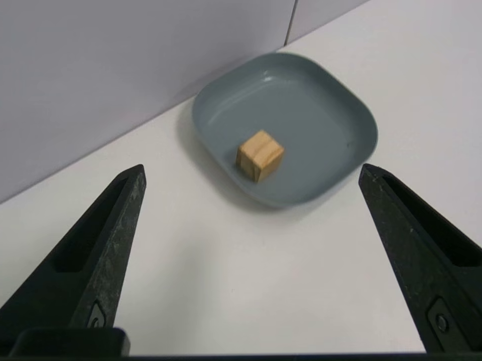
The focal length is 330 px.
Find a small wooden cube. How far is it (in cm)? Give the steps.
Pixel: (259, 154)
Edges: (244, 172), (275, 140)
Span in the image = √((275 - 244)² + (172 - 140)²) = 45 px
Real span ≈ 3.4 cm
Depth = focal length × real span / span in the image = 330 × 3.4 / 45 = 24.9 cm
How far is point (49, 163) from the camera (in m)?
0.255
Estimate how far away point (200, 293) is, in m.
0.224
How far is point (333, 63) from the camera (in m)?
0.329
